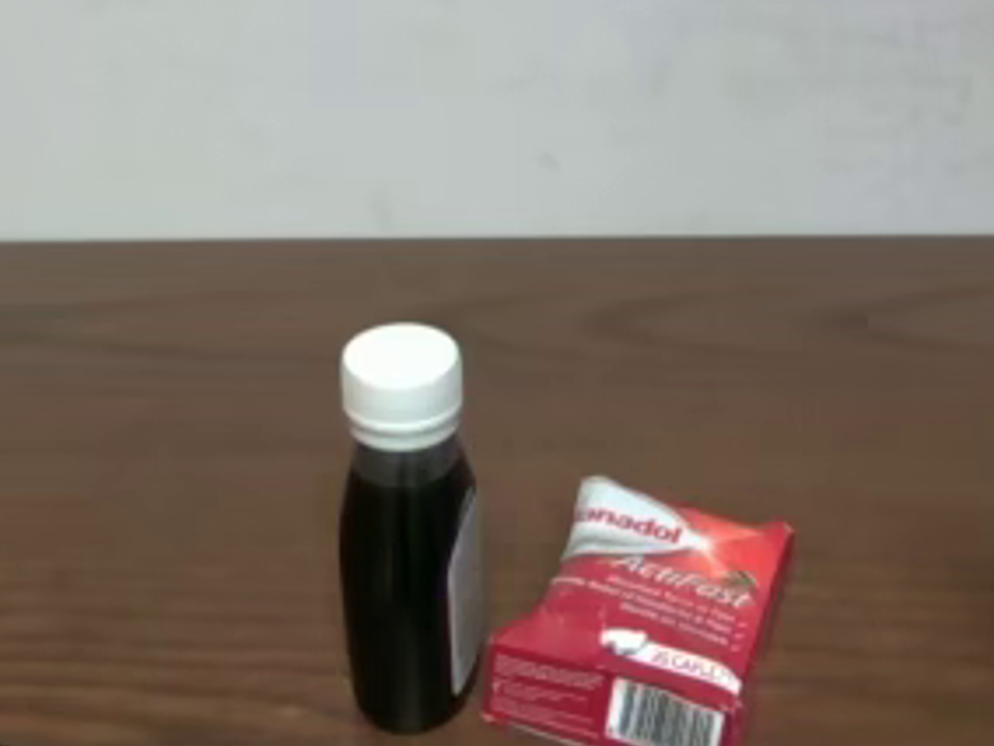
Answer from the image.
Before I do anything, I need to know how wide the bottle seen at 411,569 is. Use centimeters. 3.6 cm.
